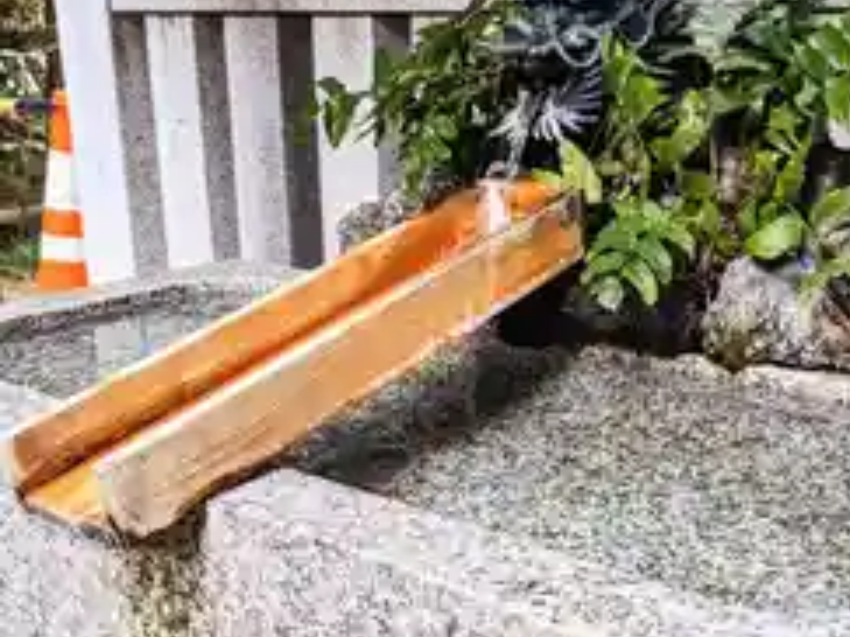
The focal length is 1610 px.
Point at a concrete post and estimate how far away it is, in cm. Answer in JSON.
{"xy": [99, 82], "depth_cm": 284.8}
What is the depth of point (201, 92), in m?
2.659
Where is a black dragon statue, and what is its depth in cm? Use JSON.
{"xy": [578, 43], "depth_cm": 178.0}
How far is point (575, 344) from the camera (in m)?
1.911
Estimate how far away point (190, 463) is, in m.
1.422
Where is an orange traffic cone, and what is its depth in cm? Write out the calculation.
Position in the image: (61, 208)
Edge pixels: (61, 92), (61, 288)
Apparent span = 288 - 92 = 196 px
Actual span: about 39.3 cm
Distance = focal length * actual span / apparent span = 1610 * 39.3 / 196 = 322.8 cm
